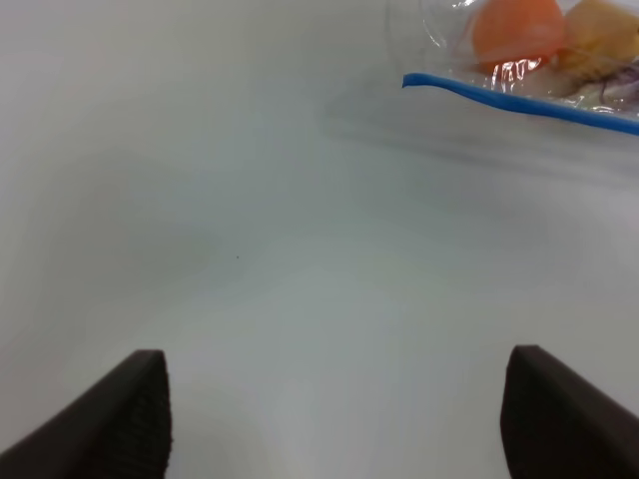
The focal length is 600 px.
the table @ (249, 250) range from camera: 18.6 inches
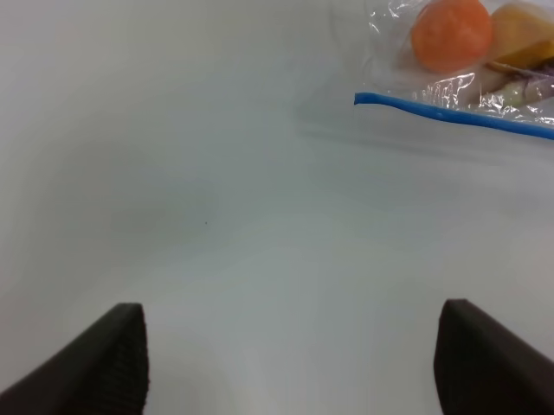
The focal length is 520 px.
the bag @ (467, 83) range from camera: 21.3 inches
